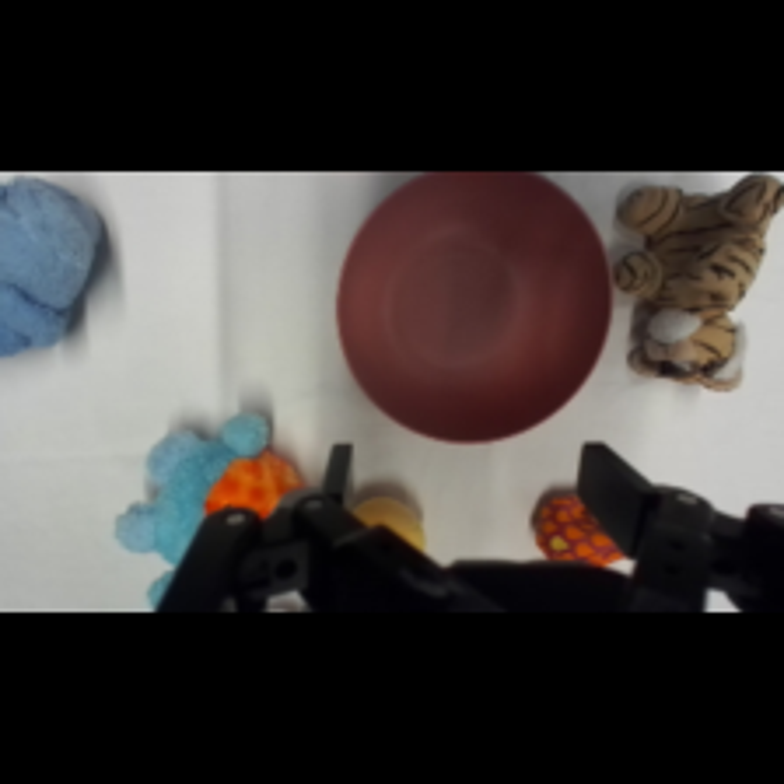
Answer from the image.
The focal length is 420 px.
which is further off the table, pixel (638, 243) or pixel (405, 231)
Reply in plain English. Of pixel (638, 243) and pixel (405, 231), pixel (405, 231) is higher.
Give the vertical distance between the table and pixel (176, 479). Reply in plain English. Measured up from the table, pixel (176, 479) is at 0.045 m.
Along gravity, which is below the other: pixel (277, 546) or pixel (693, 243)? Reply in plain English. Of pixel (277, 546) and pixel (693, 243), pixel (693, 243) is lower.
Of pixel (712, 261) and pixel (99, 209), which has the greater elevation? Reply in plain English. Of pixel (712, 261) and pixel (99, 209), pixel (712, 261) is higher.
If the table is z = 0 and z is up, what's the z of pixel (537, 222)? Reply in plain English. Measured up from the table, pixel (537, 222) is at 0.030 m.
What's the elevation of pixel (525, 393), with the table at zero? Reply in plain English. Measured up from the table, pixel (525, 393) is at 0.037 m.
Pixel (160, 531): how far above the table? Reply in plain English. Pixel (160, 531) is 0.050 m above the table.
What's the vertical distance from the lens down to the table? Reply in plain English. The lens's height over the table is 0.335 m.
